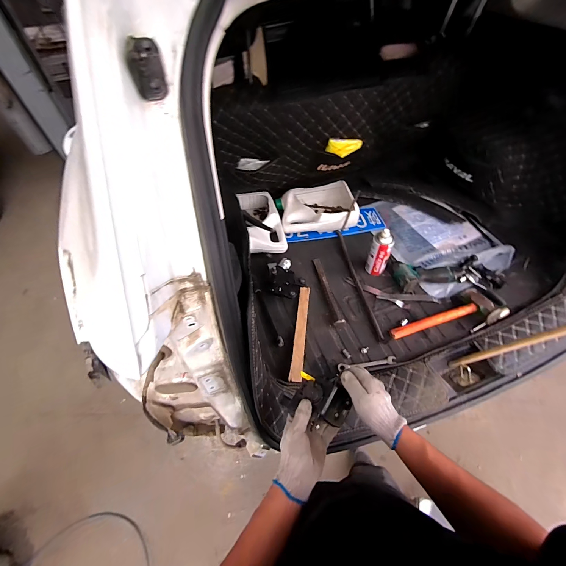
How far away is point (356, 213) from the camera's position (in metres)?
1.037

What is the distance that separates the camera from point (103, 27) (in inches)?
12.74

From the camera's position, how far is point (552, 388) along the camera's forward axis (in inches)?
53.20

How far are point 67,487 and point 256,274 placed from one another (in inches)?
53.16

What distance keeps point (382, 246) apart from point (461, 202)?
1.744ft

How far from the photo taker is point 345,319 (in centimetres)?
88.2

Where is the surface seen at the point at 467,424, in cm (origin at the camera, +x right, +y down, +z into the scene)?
(90.2, 69.0, 134.7)

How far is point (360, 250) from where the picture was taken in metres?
1.033

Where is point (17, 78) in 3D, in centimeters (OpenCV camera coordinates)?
(-171.4, -131.6, 177.6)

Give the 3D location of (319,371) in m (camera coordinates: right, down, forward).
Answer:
(0.103, 0.252, 0.784)

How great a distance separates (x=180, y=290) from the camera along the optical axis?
0.405 m

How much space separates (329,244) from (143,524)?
4.675ft

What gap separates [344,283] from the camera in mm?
952

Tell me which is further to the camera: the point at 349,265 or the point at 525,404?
the point at 525,404

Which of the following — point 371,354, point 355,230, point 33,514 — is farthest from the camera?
point 33,514

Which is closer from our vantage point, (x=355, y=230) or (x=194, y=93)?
(x=194, y=93)

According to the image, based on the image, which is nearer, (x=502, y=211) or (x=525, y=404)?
(x=502, y=211)

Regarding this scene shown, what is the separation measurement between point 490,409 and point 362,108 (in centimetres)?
149.7

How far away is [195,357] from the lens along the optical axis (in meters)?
0.460

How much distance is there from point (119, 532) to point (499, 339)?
1.644 m

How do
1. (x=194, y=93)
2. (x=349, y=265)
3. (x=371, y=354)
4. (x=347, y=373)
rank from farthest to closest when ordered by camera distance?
(x=349, y=265), (x=371, y=354), (x=347, y=373), (x=194, y=93)

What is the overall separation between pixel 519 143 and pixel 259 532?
52.26 inches

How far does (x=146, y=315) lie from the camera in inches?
12.88
